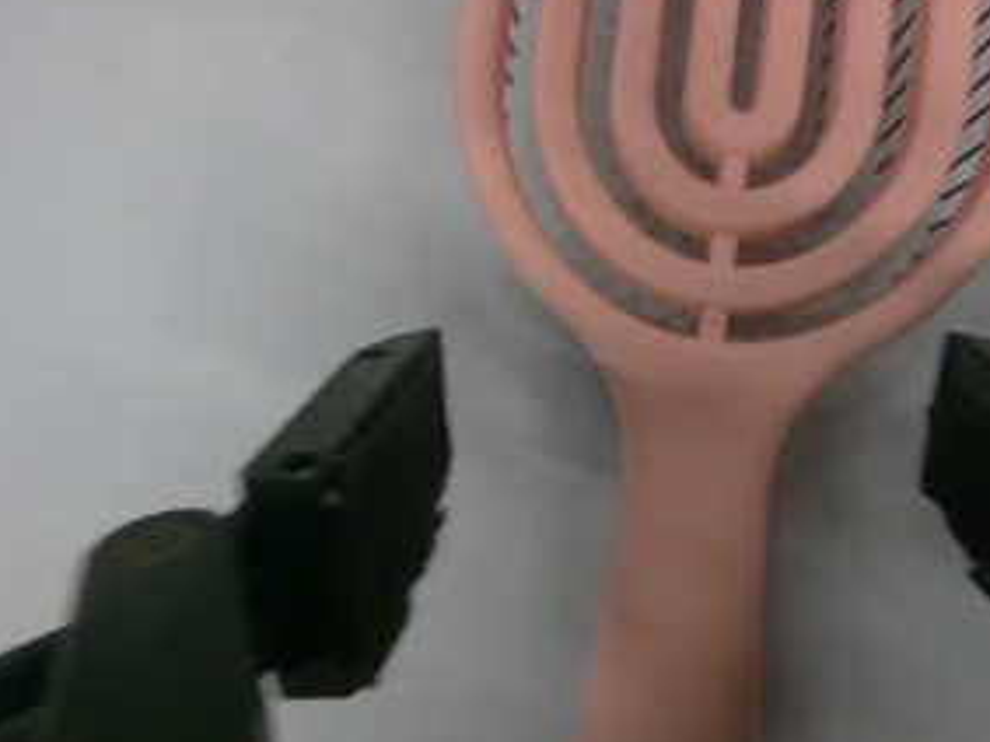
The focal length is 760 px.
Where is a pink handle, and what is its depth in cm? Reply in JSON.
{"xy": [676, 656], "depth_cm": 9.8}
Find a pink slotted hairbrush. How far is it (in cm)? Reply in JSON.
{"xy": [785, 96], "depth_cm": 9.3}
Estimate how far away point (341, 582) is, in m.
0.067
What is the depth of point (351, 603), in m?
0.067
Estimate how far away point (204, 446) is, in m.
0.126
